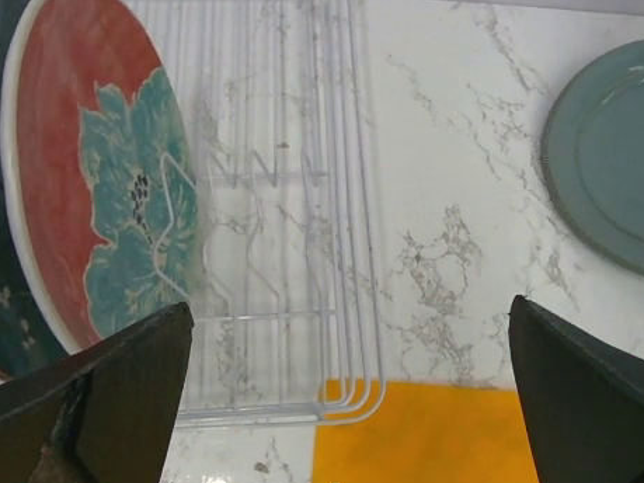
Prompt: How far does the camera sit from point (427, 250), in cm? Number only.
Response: 43.3

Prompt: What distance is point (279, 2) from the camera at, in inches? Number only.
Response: 20.5

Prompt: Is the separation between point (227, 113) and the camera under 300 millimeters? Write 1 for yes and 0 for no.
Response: 0

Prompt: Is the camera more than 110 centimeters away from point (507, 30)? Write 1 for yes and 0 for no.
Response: 0

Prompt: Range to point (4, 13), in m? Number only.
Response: 0.287

